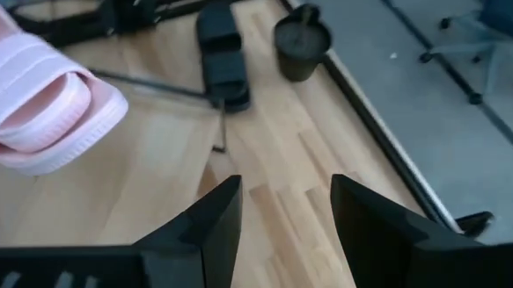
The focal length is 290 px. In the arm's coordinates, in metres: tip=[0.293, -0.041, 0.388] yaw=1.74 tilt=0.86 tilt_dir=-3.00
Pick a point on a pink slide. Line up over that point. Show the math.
Pink slide: at (49, 109)
Where the gripper would land: (261, 268)
Gap right in the image ≈ -0.170 m
Gap up in the image ≈ 0.085 m
Image right, in the arm's axes = (cos(yaw), sin(yaw)) = (cos(1.74), sin(1.74)) = (-0.168, 0.986)
Image up, in the arm's axes = (-sin(yaw), cos(yaw)) = (-0.986, -0.168)
Move = gap right · image right + gap up · image up = -0.170 · (-0.168, 0.986) + 0.085 · (-0.986, -0.168) = (-0.055, -0.182) m
Target = tip + move = (0.293, -0.041) + (-0.055, -0.182) = (0.238, -0.223) m
Distance to move = √((-0.055)² + (-0.182)²) = 0.190 m
Lined up before moving (within 0.02 m)? 0.190 ≥ 0.02, so no
